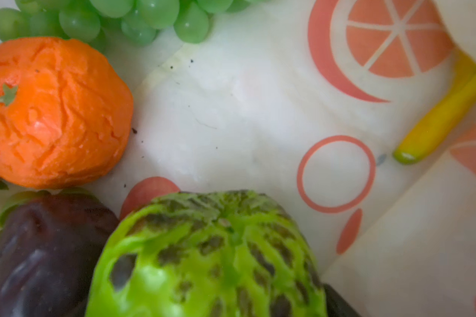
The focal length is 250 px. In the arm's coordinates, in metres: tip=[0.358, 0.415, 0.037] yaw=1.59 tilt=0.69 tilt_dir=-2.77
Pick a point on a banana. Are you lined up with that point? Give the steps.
Banana: pixel (475, 84)
Going straight down, the gripper lands at: (212, 300)
Error right in the image ≈ 0.093 m
Error up in the image ≈ 0.071 m
Image right, in the arm's axes = (cos(yaw), sin(yaw)) = (cos(1.59), sin(1.59)) = (-0.019, 1.000)
Image up, in the arm's axes = (-sin(yaw), cos(yaw)) = (-1.000, -0.019)
Move = error right × image right + error up × image up = 0.093 × (-0.019, 1.000) + 0.071 × (-1.000, -0.019) = (-0.073, 0.092) m
New position = tip + move = (0.358, 0.415) + (-0.073, 0.092) = (0.285, 0.507) m
Length of the move = √((-0.073)² + 0.092²) = 0.117 m
Lined up (within 0.02 m)? 0.117 ≥ 0.02, so no
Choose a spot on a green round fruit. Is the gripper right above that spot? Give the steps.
Green round fruit: pixel (205, 293)
Going straight down, the gripper lands at: (212, 300)
Error right in the image ≈ 0.009 m, after correcting for the viewing angle (in raw pixels, the point is left of the landing spot)
Error up in the image ≈ 0.014 m
Image right, in the arm's axes = (cos(yaw), sin(yaw)) = (cos(1.59), sin(1.59)) = (-0.019, 1.000)
Image up, in the arm's axes = (-sin(yaw), cos(yaw)) = (-1.000, -0.019)
Move = error right × image right + error up × image up = 0.009 × (-0.019, 1.000) + 0.014 × (-1.000, -0.019) = (-0.014, 0.009) m
New position = tip + move = (0.358, 0.415) + (-0.014, 0.009) = (0.344, 0.424) m
Length of the move = √((-0.014)² + 0.009²) = 0.017 m
Lined up (within 0.02 m)? 0.017 < 0.02, so yes
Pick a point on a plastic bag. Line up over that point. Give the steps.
Plastic bag: pixel (281, 109)
Going straight down, the gripper lands at: (212, 300)
Error right in the image ≈ 0.027 m
Error up in the image ≈ 0.073 m
Image right, in the arm's axes = (cos(yaw), sin(yaw)) = (cos(1.59), sin(1.59)) = (-0.019, 1.000)
Image up, in the arm's axes = (-sin(yaw), cos(yaw)) = (-1.000, -0.019)
Move = error right × image right + error up × image up = 0.027 × (-0.019, 1.000) + 0.073 × (-1.000, -0.019) = (-0.074, 0.026) m
New position = tip + move = (0.358, 0.415) + (-0.074, 0.026) = (0.284, 0.441) m
Length of the move = √((-0.074)² + 0.026²) = 0.078 m
Already lined up (within 0.02 m)? 0.078 ≥ 0.02, so no
